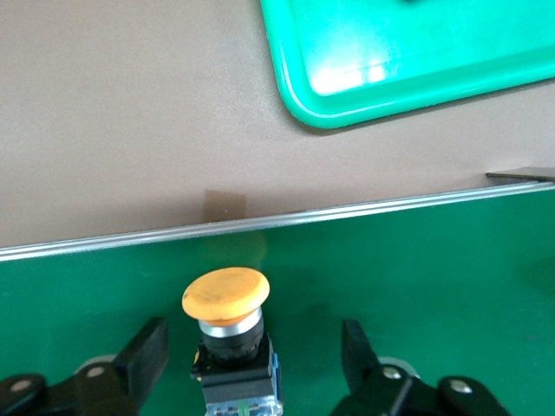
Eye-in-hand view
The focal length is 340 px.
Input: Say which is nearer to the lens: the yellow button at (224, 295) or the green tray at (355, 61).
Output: the yellow button
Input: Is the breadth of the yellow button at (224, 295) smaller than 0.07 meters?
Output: yes
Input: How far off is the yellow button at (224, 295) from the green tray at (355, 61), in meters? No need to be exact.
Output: roughly 0.17 meters
